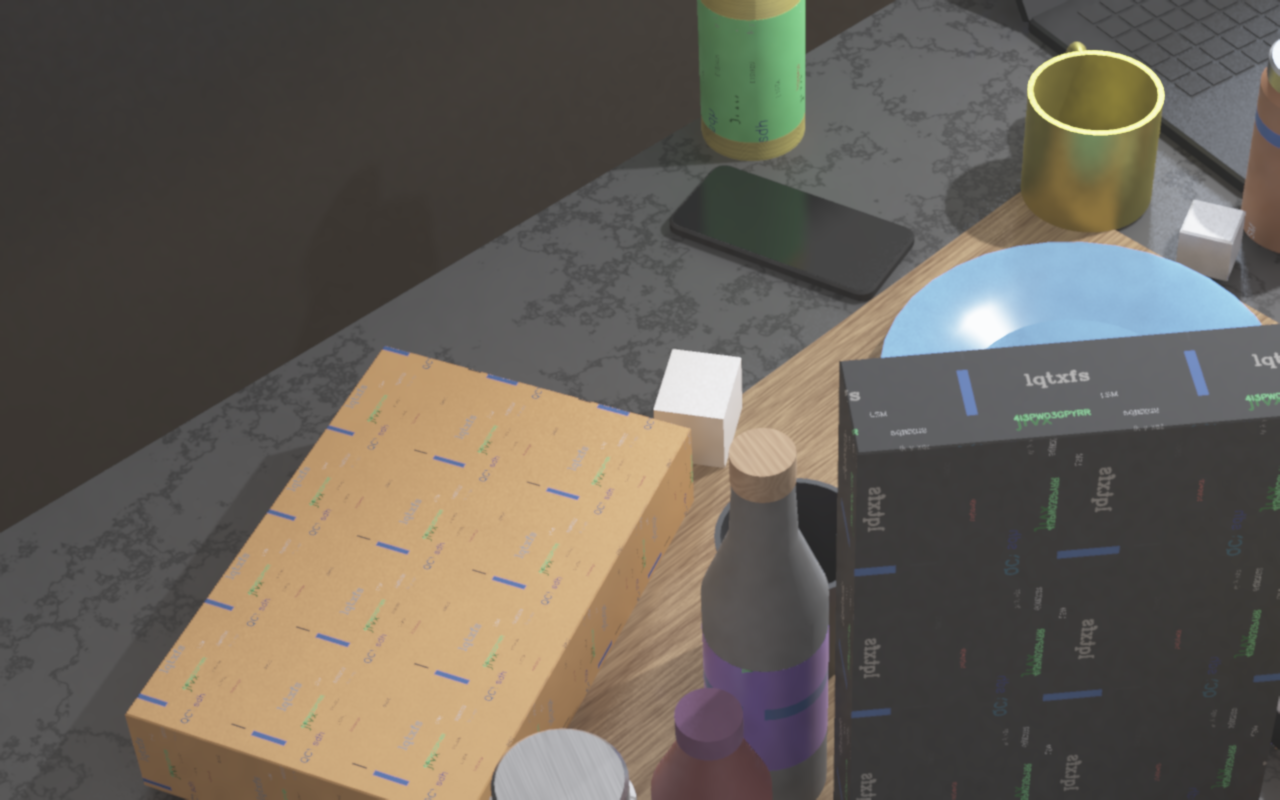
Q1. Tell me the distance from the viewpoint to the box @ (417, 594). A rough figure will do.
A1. 1.4 meters.

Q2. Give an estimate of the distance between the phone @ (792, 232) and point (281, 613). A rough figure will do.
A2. 0.4 meters.

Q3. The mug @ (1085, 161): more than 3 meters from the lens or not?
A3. No.

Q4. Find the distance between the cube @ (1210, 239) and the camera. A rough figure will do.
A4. 1.6 meters.

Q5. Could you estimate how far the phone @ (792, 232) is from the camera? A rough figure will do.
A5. 1.6 meters.

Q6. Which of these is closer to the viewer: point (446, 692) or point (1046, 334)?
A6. Point (446, 692).

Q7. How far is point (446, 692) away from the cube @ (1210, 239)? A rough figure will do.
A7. 0.6 meters.

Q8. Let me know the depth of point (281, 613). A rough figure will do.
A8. 1.4 meters.

